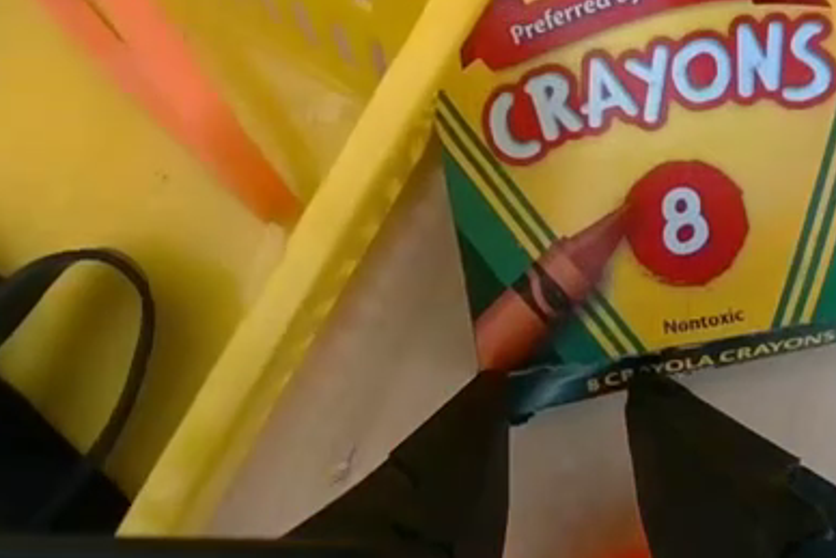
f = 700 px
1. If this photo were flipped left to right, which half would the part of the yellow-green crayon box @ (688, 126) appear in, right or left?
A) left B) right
A) left
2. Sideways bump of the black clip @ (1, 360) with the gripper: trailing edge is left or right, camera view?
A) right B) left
A) right
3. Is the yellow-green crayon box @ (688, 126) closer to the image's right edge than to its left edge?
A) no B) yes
B) yes
